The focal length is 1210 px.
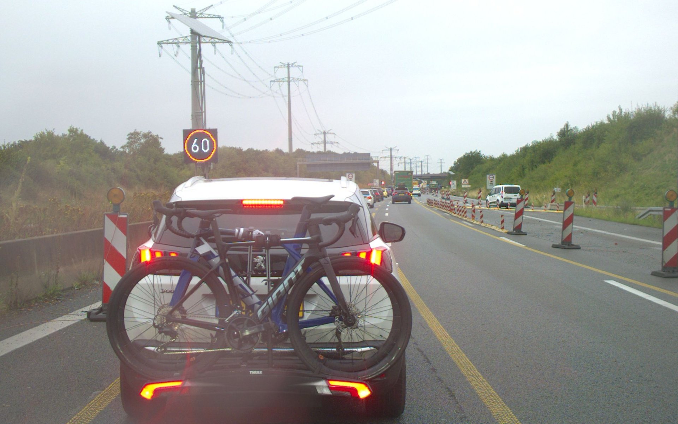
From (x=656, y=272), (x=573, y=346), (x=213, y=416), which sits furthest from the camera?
(x=656, y=272)

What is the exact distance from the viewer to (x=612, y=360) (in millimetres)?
10639

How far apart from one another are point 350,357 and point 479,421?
5.11 ft

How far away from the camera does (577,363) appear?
10.6m

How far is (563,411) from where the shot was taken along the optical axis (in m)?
8.25

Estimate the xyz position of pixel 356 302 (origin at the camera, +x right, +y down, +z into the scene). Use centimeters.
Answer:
(12, 56, 715)

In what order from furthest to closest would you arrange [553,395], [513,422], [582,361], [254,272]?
[582,361] → [553,395] → [513,422] → [254,272]

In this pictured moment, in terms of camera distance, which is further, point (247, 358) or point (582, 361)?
point (582, 361)

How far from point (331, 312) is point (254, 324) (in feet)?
1.49

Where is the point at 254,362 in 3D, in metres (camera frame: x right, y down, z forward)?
(-0.44, 0.83, 6.51)

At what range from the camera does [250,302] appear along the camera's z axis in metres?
6.65

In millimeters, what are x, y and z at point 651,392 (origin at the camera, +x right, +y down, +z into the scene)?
(2365, 1377, 9100)

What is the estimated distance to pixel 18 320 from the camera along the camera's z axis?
1354 cm

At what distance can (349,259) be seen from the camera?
6.91 m

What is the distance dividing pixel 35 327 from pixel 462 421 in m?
6.32

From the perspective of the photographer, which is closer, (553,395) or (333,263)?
(333,263)

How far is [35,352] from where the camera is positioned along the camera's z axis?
1112 centimetres

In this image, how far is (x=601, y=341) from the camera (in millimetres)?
12082

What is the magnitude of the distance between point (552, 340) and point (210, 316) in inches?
226

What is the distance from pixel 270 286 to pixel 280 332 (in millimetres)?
599

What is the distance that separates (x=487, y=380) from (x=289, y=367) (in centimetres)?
321

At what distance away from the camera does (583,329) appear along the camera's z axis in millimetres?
12938

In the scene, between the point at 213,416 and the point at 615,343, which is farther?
the point at 615,343
